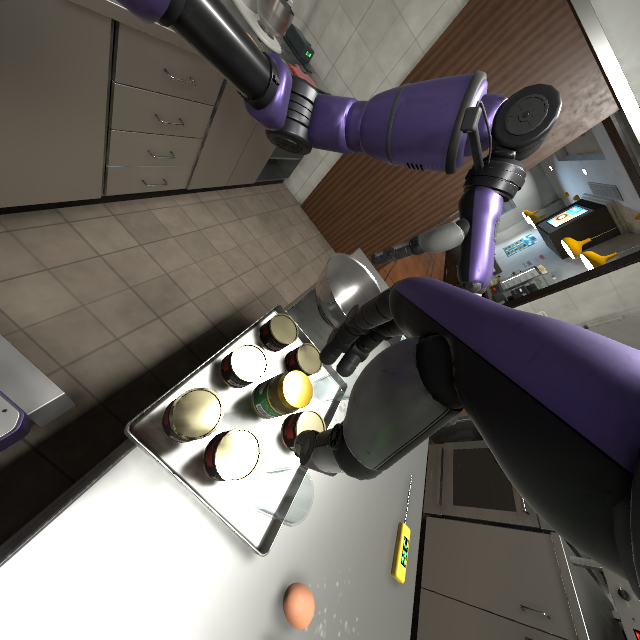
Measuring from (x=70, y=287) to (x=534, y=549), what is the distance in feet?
8.90

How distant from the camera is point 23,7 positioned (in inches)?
23.17

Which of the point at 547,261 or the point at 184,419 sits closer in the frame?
the point at 184,419

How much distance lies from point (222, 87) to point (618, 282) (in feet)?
9.95

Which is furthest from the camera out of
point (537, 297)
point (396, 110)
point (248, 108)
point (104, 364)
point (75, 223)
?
point (537, 297)

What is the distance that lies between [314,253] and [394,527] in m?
2.23

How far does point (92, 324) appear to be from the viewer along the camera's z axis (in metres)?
1.03

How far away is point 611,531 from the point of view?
2.41 inches

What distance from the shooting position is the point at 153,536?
0.30 metres

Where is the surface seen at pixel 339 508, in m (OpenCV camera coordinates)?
(0.040, 0.391, 0.484)

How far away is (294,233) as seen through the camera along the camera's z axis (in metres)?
2.34

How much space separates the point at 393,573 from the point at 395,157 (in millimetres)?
864

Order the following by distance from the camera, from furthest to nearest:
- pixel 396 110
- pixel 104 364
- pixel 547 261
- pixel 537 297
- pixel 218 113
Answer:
1. pixel 547 261
2. pixel 537 297
3. pixel 218 113
4. pixel 104 364
5. pixel 396 110

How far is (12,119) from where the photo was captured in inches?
29.04

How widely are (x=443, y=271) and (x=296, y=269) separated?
5301 millimetres

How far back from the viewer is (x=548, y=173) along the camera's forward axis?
5.64 m

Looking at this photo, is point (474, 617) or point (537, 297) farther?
point (537, 297)

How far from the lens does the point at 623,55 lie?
1353 mm

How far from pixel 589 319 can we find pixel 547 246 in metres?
4.11

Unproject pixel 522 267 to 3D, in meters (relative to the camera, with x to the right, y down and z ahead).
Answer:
(4.268, -1.106, 4.918)

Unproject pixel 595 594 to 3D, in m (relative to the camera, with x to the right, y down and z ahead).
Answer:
(1.474, 1.469, 1.249)

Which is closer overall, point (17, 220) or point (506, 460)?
point (506, 460)

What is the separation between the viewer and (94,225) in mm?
1195
